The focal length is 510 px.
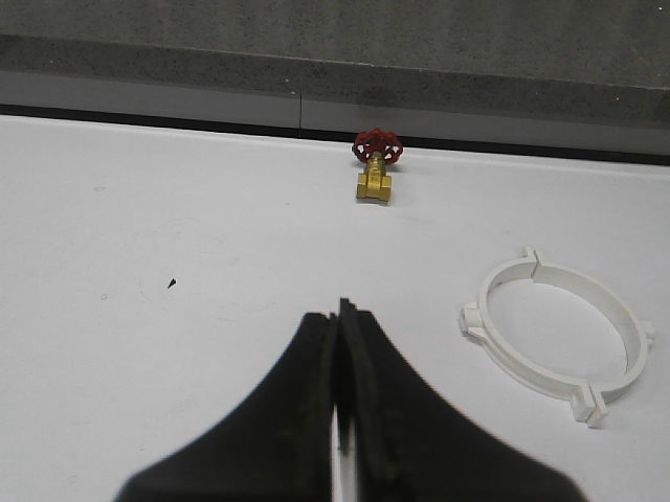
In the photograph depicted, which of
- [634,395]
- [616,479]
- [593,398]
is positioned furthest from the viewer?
[634,395]

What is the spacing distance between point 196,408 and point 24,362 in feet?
0.423

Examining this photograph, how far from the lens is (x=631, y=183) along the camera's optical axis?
0.559 meters

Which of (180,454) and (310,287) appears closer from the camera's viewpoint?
(180,454)

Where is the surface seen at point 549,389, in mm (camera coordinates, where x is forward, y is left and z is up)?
(364, -150, -114)

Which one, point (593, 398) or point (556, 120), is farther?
point (556, 120)

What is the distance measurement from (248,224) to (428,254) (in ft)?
0.554

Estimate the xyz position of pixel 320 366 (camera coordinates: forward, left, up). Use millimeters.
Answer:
(95, 3, -26)

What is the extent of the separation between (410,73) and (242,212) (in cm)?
22.2

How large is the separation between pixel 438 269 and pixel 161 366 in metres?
0.239

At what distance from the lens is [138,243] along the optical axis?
1.493ft

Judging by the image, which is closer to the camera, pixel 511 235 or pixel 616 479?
pixel 616 479

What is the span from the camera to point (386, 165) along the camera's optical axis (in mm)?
560

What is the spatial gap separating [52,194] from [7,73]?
0.171 m

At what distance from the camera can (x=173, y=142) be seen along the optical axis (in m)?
0.570

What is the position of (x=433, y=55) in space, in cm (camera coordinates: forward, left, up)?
(54.6, -10.4, 18.2)

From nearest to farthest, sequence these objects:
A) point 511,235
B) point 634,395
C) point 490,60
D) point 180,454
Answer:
1. point 180,454
2. point 634,395
3. point 511,235
4. point 490,60

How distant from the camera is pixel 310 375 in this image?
0.299 feet

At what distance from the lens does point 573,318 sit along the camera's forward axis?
16.61 inches

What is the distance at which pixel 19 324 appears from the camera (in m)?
0.386

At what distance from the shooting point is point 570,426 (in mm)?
352

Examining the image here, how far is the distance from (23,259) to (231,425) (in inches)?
17.21

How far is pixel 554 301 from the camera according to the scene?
434 mm
